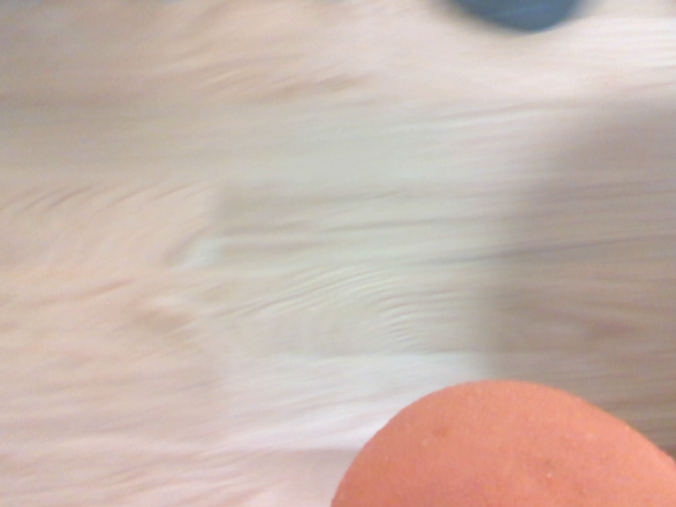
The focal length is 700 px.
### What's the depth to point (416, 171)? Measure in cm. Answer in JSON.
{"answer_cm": 40}

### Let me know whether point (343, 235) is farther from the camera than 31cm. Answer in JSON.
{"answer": true}

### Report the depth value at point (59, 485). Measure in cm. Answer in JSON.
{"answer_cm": 37}

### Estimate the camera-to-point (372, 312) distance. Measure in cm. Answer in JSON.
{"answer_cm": 38}

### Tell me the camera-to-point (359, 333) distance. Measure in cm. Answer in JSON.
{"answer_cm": 38}

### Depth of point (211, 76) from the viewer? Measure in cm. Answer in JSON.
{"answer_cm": 41}

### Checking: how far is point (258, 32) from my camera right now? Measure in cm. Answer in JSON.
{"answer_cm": 42}

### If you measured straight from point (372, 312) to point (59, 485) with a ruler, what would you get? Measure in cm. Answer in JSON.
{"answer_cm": 19}

